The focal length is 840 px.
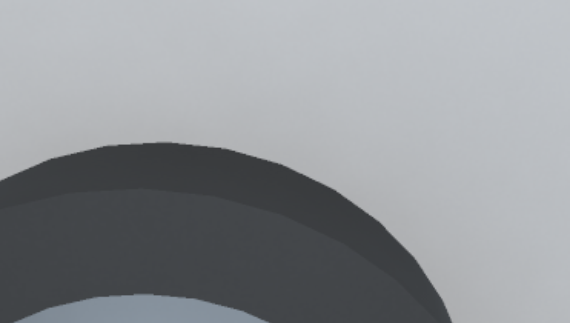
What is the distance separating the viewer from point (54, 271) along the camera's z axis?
0.112 meters

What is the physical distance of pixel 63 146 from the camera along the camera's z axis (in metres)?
0.133

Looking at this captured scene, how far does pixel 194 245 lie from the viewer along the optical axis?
11.1 cm

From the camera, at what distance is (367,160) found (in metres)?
0.133

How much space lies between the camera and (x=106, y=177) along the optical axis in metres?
0.115

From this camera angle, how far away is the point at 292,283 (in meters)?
0.113

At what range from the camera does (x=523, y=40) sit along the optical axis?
128 millimetres

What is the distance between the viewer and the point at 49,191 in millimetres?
113

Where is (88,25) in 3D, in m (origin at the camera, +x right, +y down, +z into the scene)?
(-0.029, -0.020, 0.128)

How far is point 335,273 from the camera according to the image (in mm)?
113

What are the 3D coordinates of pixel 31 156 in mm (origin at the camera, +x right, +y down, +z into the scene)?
(-39, -1, 133)
